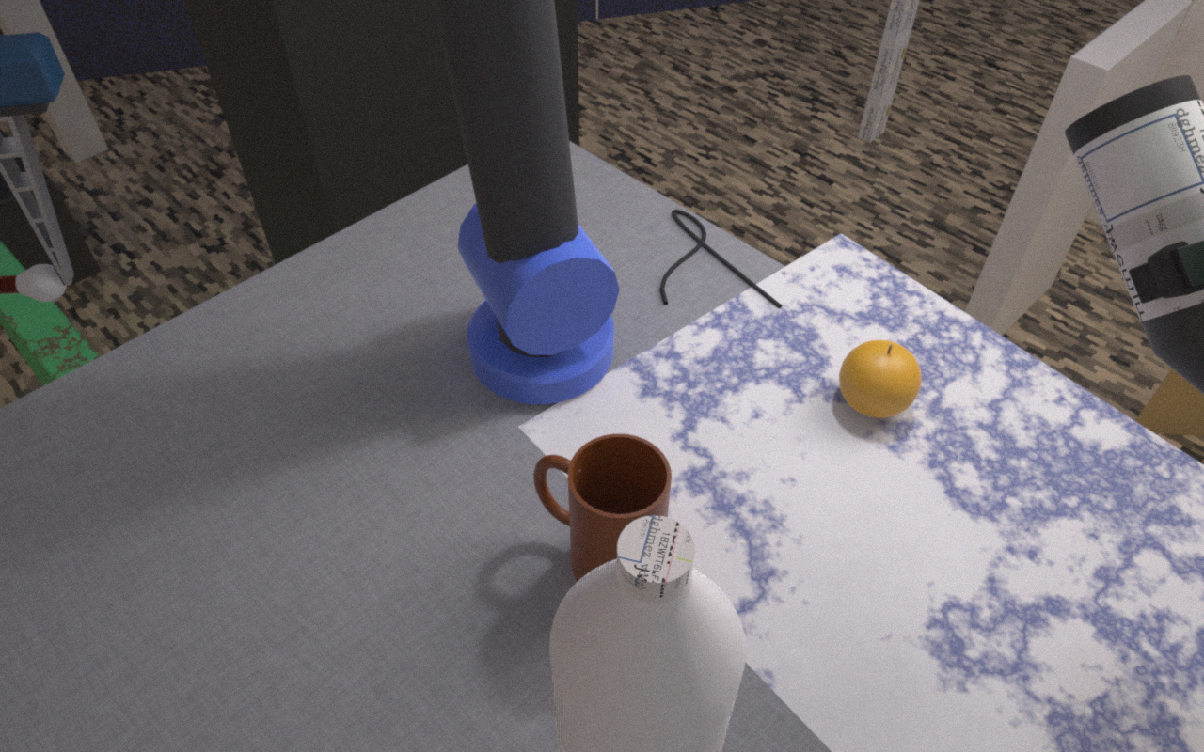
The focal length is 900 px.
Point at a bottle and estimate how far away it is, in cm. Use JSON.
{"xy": [646, 650], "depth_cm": 36.0}
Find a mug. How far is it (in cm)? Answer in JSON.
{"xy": [609, 488], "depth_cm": 67.8}
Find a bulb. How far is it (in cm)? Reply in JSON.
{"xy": [35, 283], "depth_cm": 56.8}
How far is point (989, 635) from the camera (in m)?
0.656
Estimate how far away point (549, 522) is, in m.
0.721
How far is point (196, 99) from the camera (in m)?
2.917
